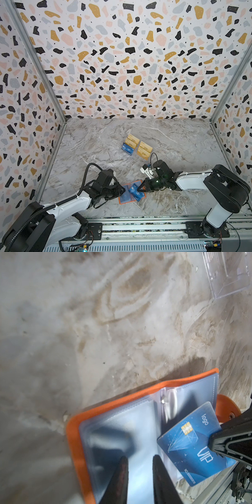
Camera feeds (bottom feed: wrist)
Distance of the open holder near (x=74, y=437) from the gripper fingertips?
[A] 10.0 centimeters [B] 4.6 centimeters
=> B
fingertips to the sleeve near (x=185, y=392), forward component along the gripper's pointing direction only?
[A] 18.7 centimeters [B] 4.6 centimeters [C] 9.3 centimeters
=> B
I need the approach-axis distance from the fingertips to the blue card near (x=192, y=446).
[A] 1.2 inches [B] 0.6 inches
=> A
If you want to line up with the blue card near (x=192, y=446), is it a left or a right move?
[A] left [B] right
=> B
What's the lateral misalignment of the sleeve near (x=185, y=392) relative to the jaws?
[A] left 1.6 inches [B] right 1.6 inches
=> B
